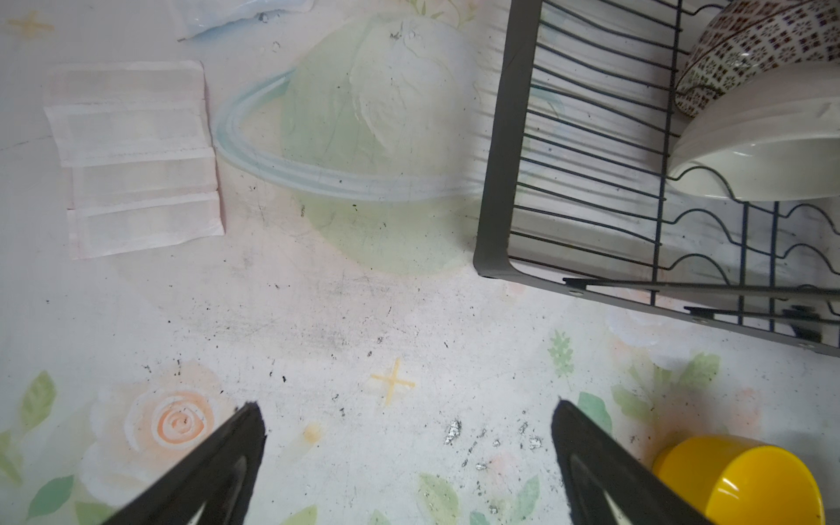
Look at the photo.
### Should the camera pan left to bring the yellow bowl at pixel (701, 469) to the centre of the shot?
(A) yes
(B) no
B

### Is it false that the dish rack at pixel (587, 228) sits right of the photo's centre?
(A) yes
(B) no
B

